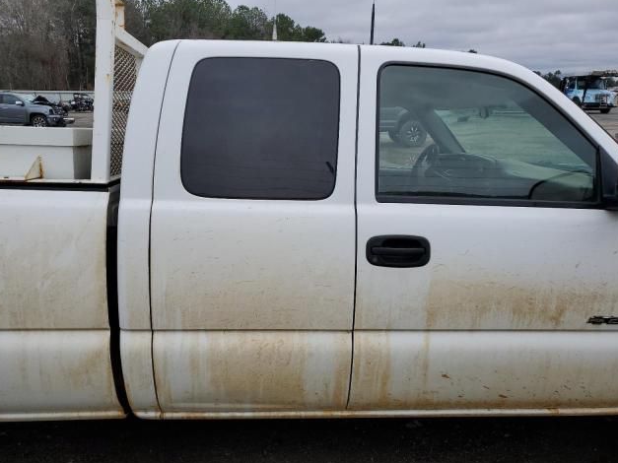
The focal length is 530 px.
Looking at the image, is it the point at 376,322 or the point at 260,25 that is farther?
the point at 260,25

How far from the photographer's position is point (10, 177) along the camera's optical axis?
2.22m

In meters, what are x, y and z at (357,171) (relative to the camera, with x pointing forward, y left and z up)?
(2.18, -0.20, 0.24)

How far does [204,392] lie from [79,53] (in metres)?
65.9

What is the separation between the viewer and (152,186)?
7.01ft

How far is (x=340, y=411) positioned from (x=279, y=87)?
1423mm

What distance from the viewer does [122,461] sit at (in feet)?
8.64

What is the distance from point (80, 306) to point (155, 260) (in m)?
0.37

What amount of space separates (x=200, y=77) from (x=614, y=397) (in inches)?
88.8

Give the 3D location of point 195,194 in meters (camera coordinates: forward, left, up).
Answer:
(2.15, 0.46, 0.15)

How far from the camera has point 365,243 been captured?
7.01 feet

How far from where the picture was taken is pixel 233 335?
220 centimetres

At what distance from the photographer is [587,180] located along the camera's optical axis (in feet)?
7.49

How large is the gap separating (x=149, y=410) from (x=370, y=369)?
961 mm

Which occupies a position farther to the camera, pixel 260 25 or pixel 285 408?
pixel 260 25

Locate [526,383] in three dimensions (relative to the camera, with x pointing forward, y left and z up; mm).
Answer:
(2290, -934, -653)

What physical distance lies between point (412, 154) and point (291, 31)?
80432 mm

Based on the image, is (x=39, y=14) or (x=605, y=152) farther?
(x=39, y=14)

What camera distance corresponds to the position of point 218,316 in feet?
7.10

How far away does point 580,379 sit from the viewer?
230 cm

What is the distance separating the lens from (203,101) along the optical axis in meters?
2.20
